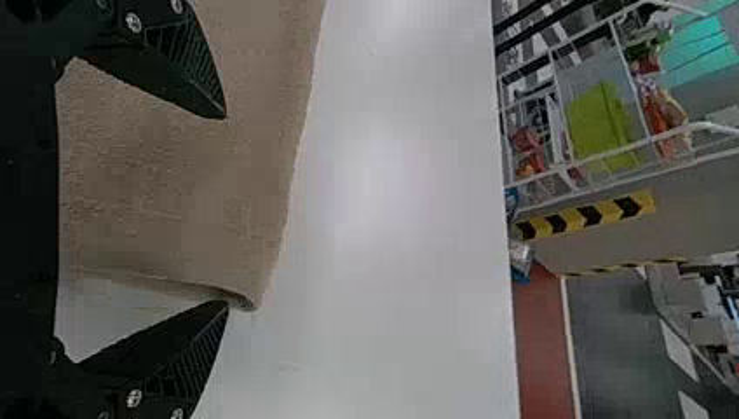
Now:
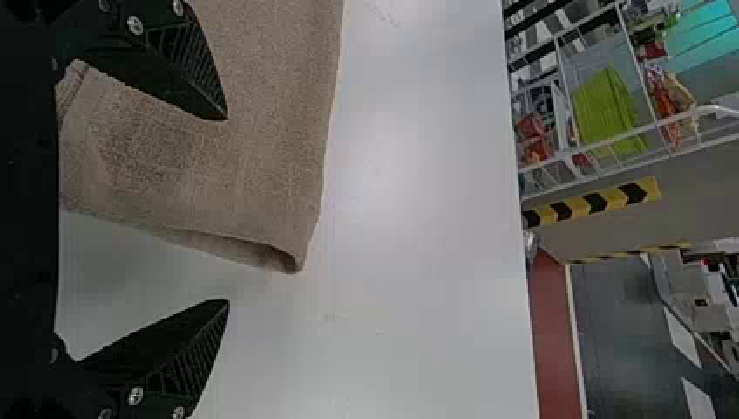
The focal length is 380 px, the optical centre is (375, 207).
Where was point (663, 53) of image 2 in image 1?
[656, 68]
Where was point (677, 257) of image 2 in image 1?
[673, 270]
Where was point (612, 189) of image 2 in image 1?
[607, 202]
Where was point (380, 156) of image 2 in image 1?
[355, 182]
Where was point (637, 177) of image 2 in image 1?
[631, 191]
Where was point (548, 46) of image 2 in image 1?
[543, 59]
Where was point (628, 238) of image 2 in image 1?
[623, 251]
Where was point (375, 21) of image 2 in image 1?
[355, 41]
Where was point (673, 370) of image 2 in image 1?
[670, 384]
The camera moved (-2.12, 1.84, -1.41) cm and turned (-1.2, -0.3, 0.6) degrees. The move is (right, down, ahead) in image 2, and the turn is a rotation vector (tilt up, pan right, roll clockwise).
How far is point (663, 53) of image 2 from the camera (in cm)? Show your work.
Match in image 1: (656, 68)
Lens distortion: small
Corrected for the turn = (656, 68) rotated by (1.2, 0.3, -0.6) degrees = (660, 55)
Disparity in x = 660 - 663 = -3 px, too small to triangulate
Depth by eye ≈ 167.7 cm
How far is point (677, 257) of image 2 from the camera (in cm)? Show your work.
Match in image 1: (673, 270)
Lens distortion: small
Corrected for the turn = (673, 270) rotated by (1.2, 0.3, -0.6) degrees = (676, 259)
Disparity in y = 259 - 257 = 2 px, too small to triangulate
Depth by eye ≈ 586.5 cm
